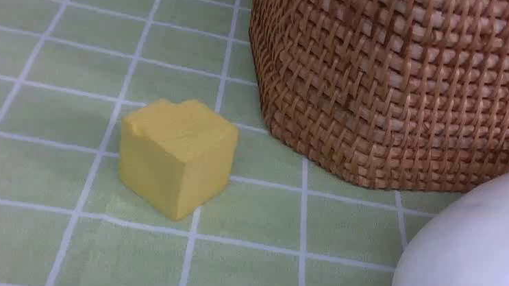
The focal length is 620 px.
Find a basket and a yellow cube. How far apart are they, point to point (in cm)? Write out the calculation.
Basket: at (458, 66), depth ≈ 25.9 cm
Yellow cube: at (179, 138), depth ≈ 24.9 cm
Gap in the image plane ≈ 11.9 cm
Depth gap = 25.9 - 24.9 = 1.0 cm
Straight-line distance = sqrt(gap in the image plane^2 + depth gap^2) = sqrt(11.9^2 + 1.0^2) = 11.9 cm
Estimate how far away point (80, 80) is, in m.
0.318
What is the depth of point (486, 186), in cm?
25.6
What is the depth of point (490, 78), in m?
0.267
